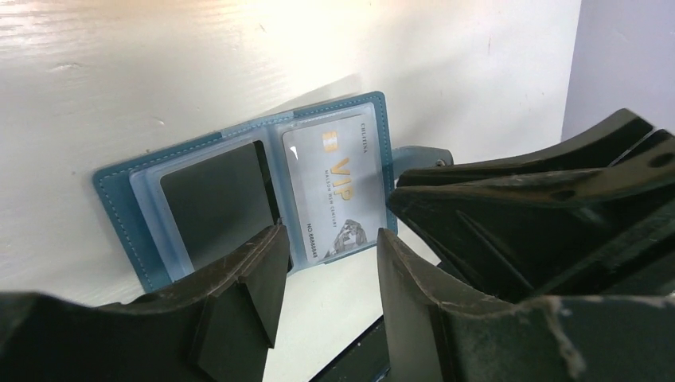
depth of the surface at column 653, row 90
A. 113 mm
B. 522 mm
C. 313 mm
D. 188 mm

B

From this vantage point, how far off is the surface at column 595, row 235?
A. 59 mm
B. 140 mm
C. 91 mm
D. 38 mm

B

What's the camera's distance to the surface at column 504, row 227?
A. 327 mm
B. 159 mm

B

Would the surface at column 96, row 153 be farther from the viewpoint than the surface at column 214, row 331?
A. Yes
B. No

A

From the surface at column 504, row 227, how far is the surface at column 595, row 235?
A. 34 mm
B. 16 mm

A

Depth estimate for the surface at column 563, row 254, please.
A. 152 mm
B. 72 mm

A

